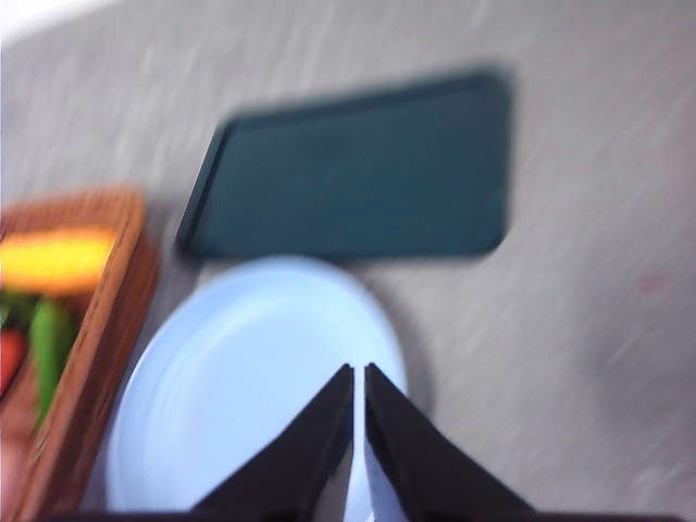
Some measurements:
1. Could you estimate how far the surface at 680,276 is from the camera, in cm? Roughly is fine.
25
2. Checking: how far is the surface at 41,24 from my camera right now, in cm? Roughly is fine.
82
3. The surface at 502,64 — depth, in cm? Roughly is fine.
37
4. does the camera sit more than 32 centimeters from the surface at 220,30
Yes.
